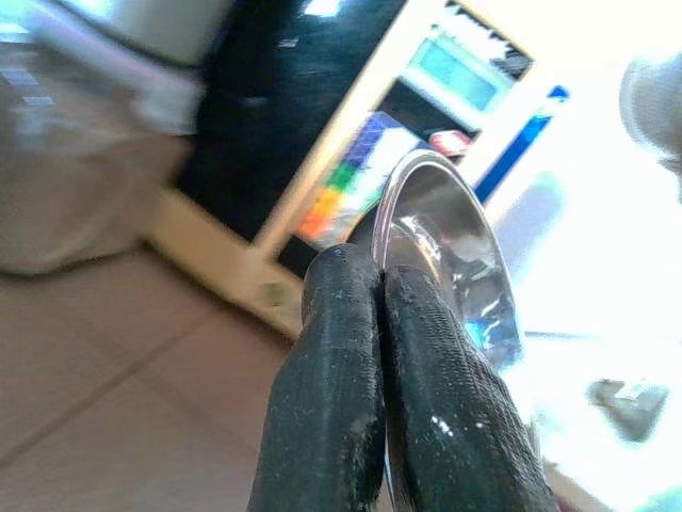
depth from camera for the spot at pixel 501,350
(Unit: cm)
Its depth is about 22.1 cm.
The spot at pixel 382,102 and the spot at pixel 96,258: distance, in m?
Roughly 0.227 m.
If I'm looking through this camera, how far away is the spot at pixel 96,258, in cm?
Close to 30.0 cm.
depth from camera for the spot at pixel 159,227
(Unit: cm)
It's about 32.7 cm away.
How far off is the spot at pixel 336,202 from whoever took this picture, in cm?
30.4 cm.
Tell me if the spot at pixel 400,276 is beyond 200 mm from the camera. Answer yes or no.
no
